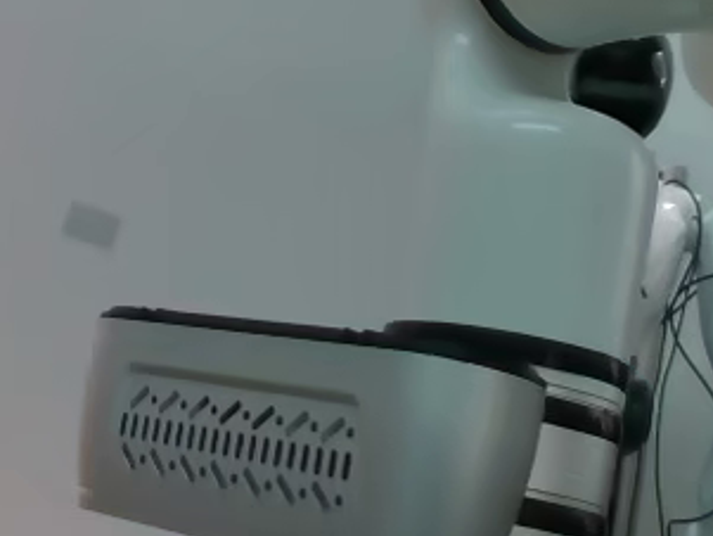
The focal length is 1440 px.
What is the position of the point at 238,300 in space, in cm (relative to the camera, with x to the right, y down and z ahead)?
(-6.7, 1.8, 81.4)

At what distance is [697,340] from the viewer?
251.9cm

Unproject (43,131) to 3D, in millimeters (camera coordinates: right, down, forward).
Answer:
(-180, -79, 819)

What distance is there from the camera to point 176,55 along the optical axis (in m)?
0.82

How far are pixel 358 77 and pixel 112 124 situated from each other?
0.14m

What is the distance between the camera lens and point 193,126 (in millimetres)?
816

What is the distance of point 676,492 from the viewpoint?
2581 millimetres

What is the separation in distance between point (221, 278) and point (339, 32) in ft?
0.50

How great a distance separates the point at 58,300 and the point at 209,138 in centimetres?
12.7

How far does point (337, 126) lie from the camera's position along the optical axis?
81.3 centimetres

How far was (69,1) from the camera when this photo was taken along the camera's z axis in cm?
81.9

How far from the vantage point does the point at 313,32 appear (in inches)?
32.02

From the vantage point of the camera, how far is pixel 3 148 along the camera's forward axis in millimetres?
820

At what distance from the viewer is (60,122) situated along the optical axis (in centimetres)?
81.9

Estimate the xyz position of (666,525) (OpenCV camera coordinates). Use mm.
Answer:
(513, 429, 2468)

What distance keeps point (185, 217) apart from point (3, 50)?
0.14 m
